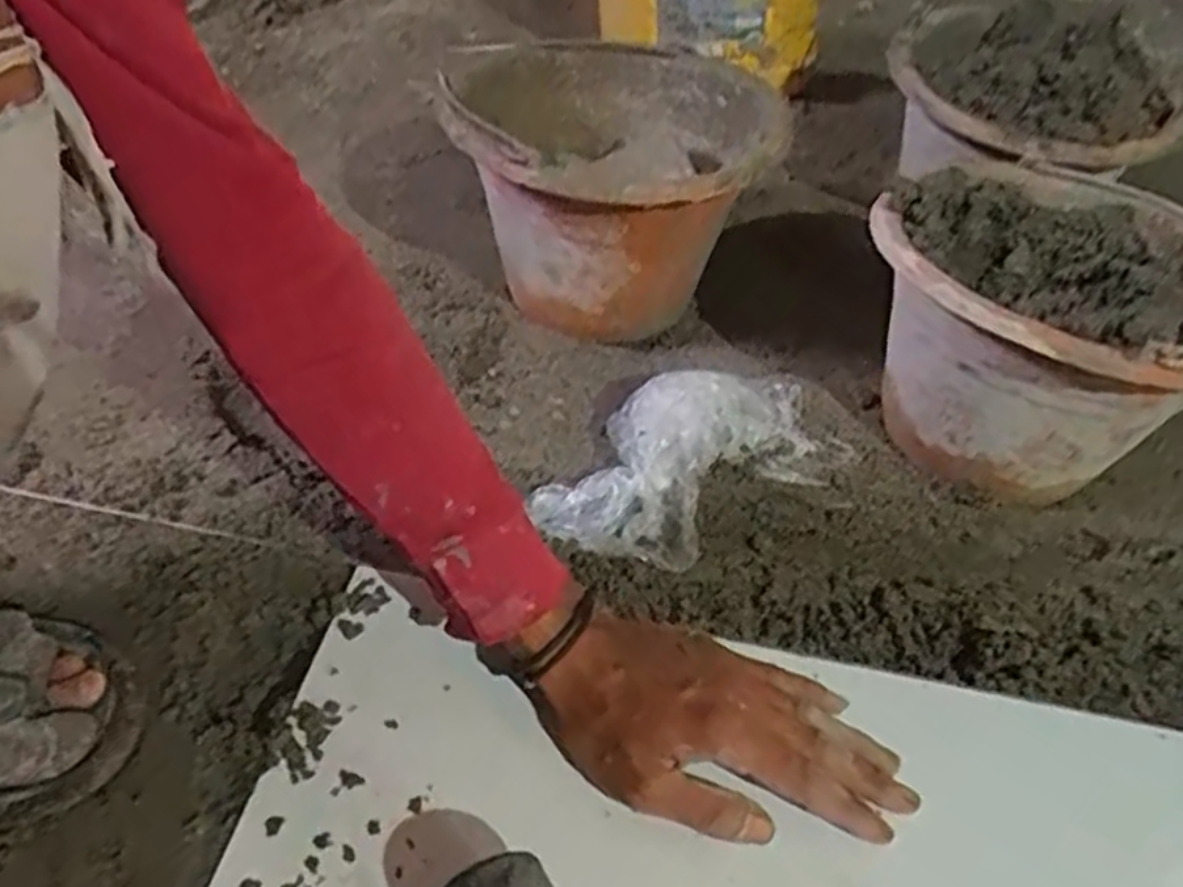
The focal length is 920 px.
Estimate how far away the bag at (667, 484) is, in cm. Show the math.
Opposite edges: (549, 538), (799, 384)
Real size ≈ 20.2 cm
Size in pixels = √((799 − 549)² + (538 − 384)²) = 294 px
Distance = focal length × real size ÷ size in pixels = 920 × 20.2 ÷ 294 = 63.2 cm
